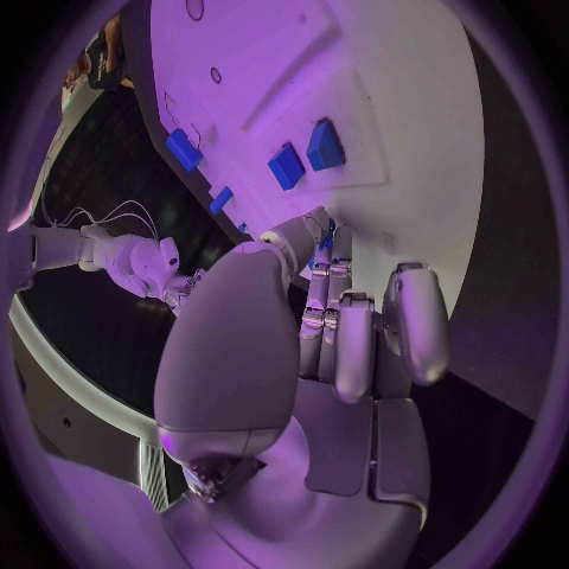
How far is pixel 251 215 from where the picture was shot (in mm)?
260

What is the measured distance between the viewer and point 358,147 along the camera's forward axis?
0.070 metres

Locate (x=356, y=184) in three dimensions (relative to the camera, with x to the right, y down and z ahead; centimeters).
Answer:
(4.4, -5.1, 8.8)

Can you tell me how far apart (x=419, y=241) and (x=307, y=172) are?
8.9 centimetres

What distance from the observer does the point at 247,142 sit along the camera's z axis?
13.3cm

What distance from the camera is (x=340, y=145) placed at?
7.5 cm

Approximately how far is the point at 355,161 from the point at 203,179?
1.257ft

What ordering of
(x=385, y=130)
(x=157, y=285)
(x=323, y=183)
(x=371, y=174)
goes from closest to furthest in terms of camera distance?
(x=385, y=130)
(x=371, y=174)
(x=323, y=183)
(x=157, y=285)

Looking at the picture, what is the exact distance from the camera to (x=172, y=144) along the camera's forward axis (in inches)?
7.01

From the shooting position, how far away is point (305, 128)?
0.080 metres

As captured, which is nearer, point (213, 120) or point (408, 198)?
point (408, 198)

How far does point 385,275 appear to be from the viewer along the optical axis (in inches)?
5.52

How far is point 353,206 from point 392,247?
4.1 cm

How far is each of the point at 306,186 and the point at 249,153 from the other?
64mm

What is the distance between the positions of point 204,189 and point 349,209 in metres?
0.411

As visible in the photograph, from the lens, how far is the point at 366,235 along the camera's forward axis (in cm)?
12.3

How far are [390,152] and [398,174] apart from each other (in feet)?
0.039

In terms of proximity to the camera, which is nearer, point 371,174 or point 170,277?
point 371,174

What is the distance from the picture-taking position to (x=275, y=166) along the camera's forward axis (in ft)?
0.323

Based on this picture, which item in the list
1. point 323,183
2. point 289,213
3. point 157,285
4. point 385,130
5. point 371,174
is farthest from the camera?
point 157,285

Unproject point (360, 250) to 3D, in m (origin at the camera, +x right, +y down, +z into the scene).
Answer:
(0.070, -0.027, 0.142)

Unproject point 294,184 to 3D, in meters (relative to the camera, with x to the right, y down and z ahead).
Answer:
(0.006, -0.058, 0.107)

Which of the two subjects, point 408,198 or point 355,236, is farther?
point 355,236
